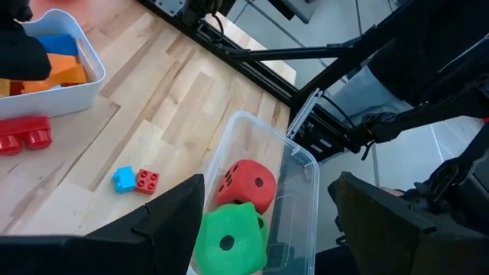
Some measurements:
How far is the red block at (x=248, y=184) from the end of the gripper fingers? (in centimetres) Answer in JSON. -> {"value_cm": 32.4}
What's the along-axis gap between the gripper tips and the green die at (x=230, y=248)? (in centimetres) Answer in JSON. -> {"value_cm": 13.0}
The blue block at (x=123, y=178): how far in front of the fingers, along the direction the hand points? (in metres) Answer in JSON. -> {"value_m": 0.226}
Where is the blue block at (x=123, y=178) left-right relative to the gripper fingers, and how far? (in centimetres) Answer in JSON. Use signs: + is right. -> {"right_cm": -19.3}
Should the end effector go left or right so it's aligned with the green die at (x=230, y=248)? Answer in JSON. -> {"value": "left"}
